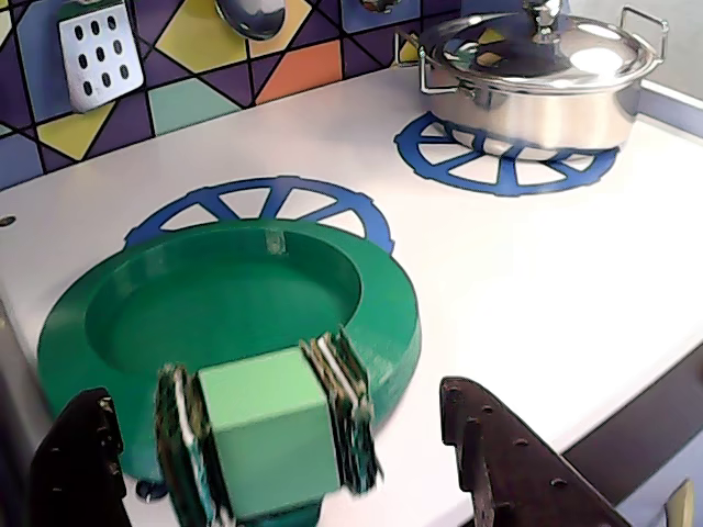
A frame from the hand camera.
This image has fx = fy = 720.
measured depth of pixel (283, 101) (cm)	44.5
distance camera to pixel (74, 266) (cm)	30.1
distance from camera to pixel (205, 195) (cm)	33.7
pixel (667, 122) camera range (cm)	38.6
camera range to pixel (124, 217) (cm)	33.2
